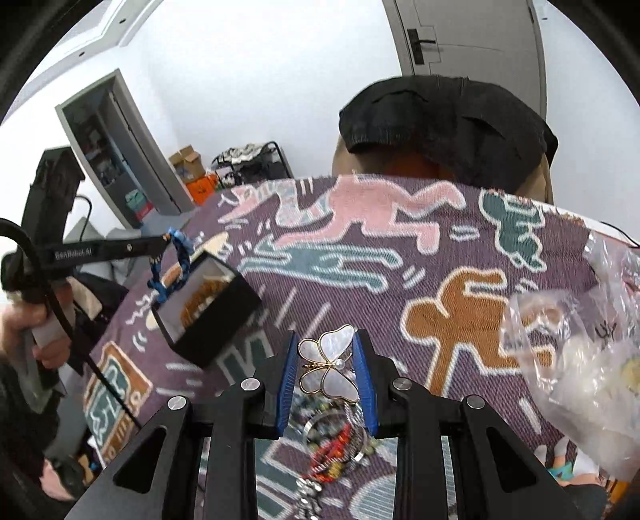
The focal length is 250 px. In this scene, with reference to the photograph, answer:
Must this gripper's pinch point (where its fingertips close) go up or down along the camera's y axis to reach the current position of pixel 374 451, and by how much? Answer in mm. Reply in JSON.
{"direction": "down", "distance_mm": 106}

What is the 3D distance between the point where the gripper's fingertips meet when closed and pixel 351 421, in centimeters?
9.5

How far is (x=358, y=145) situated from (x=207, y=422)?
542 millimetres

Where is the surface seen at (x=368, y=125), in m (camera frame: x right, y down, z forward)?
(0.096, -0.322, 0.454)

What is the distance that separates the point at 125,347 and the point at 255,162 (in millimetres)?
1744

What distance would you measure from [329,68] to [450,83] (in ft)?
3.891

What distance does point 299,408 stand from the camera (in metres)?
0.203

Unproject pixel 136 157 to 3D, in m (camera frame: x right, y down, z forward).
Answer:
(-2.201, -1.389, 2.018)

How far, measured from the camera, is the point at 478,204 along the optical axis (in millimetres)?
276

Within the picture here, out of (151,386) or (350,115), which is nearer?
(151,386)

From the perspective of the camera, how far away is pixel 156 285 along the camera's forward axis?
0.657 ft

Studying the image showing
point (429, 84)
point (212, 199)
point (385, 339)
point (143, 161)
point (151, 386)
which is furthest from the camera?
point (143, 161)

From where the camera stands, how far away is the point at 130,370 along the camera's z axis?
0.918 ft

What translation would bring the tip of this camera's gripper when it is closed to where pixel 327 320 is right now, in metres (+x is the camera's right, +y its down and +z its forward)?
(0.003, 0.011, 0.129)

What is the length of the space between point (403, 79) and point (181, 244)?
1.911 feet

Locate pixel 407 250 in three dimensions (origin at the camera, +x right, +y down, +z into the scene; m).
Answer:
(0.103, -0.031, 0.291)

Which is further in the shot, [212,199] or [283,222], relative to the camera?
[212,199]

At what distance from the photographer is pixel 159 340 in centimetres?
30.8

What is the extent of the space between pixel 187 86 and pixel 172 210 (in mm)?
1640

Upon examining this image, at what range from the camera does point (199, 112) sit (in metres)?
1.651

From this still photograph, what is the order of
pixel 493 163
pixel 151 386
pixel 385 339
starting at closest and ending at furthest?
pixel 385 339 < pixel 151 386 < pixel 493 163

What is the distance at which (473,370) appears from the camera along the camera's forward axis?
177 mm

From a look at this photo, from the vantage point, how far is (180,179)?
2265 mm

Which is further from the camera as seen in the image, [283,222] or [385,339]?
[283,222]

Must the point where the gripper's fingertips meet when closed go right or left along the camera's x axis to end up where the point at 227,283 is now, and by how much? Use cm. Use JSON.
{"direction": "left", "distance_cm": 10.3}

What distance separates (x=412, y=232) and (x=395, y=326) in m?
0.140

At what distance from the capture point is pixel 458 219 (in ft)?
0.953
